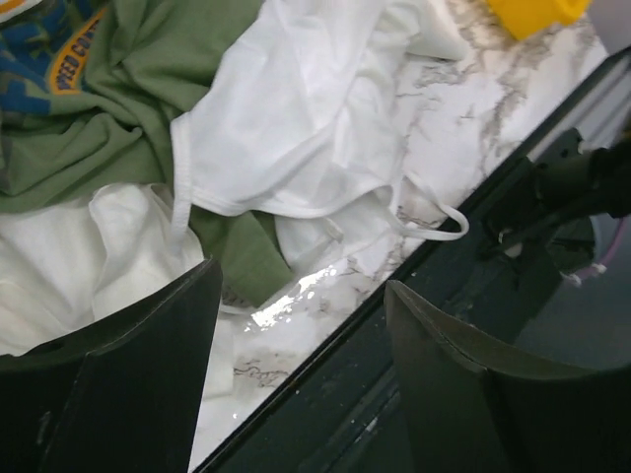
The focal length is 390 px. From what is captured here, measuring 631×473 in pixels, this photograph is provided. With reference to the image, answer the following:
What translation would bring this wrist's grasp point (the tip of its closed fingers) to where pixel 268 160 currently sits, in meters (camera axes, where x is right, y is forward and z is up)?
(-0.023, 0.082, 0.067)

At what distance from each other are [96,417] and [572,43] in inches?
24.14

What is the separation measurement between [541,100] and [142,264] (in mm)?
454

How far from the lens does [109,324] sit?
0.312 feet

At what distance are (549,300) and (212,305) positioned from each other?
379 mm

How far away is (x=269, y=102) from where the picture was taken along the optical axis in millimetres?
220

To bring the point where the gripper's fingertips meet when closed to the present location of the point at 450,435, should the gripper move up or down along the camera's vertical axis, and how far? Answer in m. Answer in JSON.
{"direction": "down", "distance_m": 0.023}

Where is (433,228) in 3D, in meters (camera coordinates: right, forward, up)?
(0.103, 0.346, 0.012)

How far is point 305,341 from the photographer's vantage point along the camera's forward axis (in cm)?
28.2

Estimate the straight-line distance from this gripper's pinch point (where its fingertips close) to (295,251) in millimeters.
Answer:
126

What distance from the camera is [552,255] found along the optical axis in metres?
0.408

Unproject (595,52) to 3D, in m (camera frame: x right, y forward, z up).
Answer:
(0.361, 0.497, 0.246)

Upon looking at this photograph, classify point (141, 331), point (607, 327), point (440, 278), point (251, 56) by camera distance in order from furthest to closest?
point (607, 327) → point (440, 278) → point (251, 56) → point (141, 331)

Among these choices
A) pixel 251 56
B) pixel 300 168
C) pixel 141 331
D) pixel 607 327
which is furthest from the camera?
pixel 607 327

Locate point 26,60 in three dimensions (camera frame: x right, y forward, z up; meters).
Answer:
(-0.140, 0.183, 0.087)

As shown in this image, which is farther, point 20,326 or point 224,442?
point 224,442

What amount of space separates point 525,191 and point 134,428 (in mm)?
409

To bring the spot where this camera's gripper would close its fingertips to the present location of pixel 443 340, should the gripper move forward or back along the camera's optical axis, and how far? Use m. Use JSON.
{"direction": "back", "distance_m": 0.062}

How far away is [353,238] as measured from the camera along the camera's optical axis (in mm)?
304

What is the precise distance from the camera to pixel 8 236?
17.3 cm

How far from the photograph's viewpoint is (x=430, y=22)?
0.361 m

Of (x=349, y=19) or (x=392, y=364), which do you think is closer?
(x=349, y=19)

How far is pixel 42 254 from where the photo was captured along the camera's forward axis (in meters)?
0.179

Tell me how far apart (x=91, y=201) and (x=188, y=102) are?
7.6cm

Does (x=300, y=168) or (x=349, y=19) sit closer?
(x=300, y=168)

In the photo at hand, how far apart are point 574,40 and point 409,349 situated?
1.799 feet

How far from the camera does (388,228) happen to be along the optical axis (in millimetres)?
327
